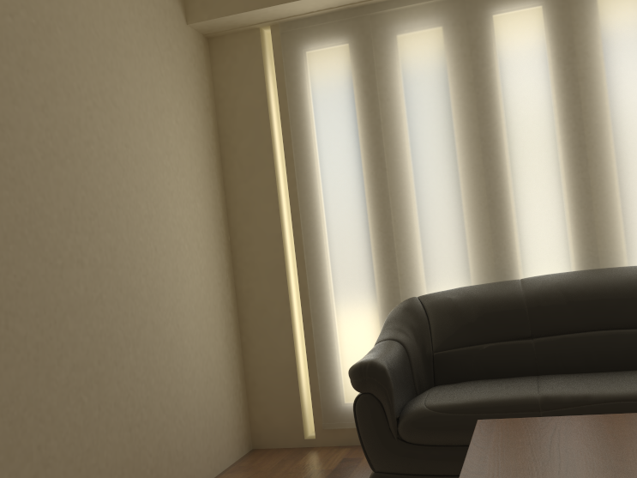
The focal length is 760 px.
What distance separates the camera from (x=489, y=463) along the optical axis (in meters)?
2.22

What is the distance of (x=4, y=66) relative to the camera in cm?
285

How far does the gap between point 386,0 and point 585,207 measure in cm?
164

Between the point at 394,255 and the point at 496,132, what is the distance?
901 mm

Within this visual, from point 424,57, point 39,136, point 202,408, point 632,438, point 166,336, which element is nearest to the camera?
point 632,438

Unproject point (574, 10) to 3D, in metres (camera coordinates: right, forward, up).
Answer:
(1.39, 4.19, 1.24)

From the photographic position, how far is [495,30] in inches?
170

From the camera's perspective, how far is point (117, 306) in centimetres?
342

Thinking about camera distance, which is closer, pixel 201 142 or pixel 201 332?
pixel 201 332

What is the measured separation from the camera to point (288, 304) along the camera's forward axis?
4663 millimetres

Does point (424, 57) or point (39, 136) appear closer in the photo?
point (39, 136)

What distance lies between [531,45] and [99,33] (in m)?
2.31

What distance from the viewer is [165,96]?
13.6ft

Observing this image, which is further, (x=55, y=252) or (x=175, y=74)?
(x=175, y=74)

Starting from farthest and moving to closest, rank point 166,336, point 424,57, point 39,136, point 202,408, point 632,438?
point 424,57 > point 202,408 > point 166,336 > point 39,136 > point 632,438

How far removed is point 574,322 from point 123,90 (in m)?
2.49

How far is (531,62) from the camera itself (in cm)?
425

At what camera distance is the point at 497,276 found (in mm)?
4304

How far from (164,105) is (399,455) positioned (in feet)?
7.16

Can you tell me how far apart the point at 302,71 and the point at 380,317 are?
1553 mm

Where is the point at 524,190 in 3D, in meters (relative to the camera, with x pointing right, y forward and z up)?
(1.14, 4.26, 0.27)

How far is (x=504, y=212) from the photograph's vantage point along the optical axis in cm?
429

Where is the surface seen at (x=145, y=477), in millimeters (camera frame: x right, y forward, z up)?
(-798, 3469, -1098)
